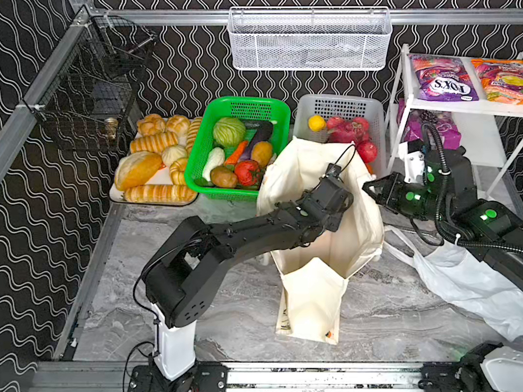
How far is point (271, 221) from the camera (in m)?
0.618
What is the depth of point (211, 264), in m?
0.482
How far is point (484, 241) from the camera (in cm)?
51.9
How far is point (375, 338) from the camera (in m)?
0.820
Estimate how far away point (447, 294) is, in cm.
83.2
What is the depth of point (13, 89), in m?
0.710
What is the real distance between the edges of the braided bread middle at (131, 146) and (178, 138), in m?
0.141
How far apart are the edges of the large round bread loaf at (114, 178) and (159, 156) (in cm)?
13.4
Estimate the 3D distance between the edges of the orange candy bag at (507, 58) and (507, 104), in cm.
14.0
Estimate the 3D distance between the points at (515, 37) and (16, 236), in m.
1.290
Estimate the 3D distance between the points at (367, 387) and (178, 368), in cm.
39.9
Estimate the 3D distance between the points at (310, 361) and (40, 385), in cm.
57.4
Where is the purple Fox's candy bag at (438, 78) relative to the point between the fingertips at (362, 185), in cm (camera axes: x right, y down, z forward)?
17.5, -23.3, 4.8
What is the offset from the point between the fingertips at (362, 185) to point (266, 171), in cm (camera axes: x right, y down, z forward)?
-19.8, -2.9, 0.7
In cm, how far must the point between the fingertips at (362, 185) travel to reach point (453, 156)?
22.0
